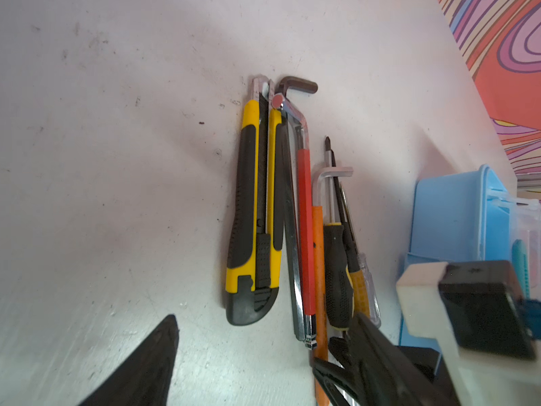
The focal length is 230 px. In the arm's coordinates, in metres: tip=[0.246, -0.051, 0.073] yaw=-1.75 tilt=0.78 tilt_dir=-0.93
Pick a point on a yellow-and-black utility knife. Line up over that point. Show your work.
Yellow-and-black utility knife: at (256, 234)
Going straight down, the gripper lands at: (204, 289)
Gap right in the image ≈ 0.029 m
Gap up in the image ≈ 0.034 m
Image right, in the arm's axes = (cos(yaw), sin(yaw)) = (cos(-1.75), sin(-1.75)) = (-0.178, -0.984)
Image up, in the arm's axes = (-sin(yaw), cos(yaw)) = (0.984, -0.178)
Move = gap right · image right + gap up · image up = 0.029 · (-0.178, -0.984) + 0.034 · (0.984, -0.178) = (0.028, -0.035) m
New position = tip + move = (0.246, -0.051) + (0.028, -0.035) = (0.274, -0.086) m
Length of the move = √(0.028² + (-0.035)²) = 0.045 m
Lined up before the move (within 0.02 m)? 0.045 ≥ 0.02, so no
